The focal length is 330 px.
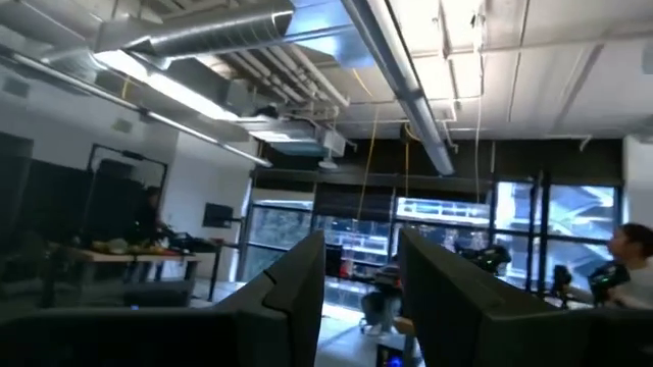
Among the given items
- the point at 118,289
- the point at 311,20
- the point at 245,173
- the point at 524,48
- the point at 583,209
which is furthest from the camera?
the point at 245,173

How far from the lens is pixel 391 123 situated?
4.584m

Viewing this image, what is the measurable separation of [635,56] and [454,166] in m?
2.211

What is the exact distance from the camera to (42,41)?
306.1cm

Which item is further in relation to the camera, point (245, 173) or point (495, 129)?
point (245, 173)

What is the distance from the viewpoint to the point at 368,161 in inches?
199.77

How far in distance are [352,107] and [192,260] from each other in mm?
2713

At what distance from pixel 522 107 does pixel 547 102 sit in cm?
24.6

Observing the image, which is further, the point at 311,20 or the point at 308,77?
the point at 308,77

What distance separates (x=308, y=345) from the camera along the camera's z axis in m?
0.077

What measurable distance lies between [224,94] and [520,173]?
3922 mm

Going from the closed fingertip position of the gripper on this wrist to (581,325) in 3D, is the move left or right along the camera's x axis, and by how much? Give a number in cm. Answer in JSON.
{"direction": "right", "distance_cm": 1.8}

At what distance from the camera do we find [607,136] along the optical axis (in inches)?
165.08

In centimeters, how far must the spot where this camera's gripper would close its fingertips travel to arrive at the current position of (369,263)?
462.0

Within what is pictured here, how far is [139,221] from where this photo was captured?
11.975 feet

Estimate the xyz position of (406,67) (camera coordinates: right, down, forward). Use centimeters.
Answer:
(49.6, -77.0, 212.4)

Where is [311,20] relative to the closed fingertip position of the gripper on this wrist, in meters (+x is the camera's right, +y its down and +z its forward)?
(-0.129, -1.117, 2.060)

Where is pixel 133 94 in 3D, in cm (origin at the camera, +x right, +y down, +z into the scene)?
(-225.0, -106.4, 375.0)

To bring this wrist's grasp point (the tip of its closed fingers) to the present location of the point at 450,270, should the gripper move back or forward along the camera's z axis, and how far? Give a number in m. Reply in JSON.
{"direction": "back", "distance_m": 0.035}

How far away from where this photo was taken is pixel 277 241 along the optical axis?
501.7cm

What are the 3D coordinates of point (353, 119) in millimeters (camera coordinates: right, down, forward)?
(332, -938, 4604)

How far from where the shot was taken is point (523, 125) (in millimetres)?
4182

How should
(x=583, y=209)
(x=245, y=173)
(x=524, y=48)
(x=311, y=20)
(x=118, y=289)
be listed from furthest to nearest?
(x=245, y=173) > (x=583, y=209) > (x=118, y=289) > (x=524, y=48) > (x=311, y=20)

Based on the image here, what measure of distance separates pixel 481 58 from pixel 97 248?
403.6cm

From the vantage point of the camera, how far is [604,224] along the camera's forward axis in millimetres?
3938

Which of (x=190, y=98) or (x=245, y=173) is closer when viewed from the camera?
(x=190, y=98)

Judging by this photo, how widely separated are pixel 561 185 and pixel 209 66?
454.9 cm
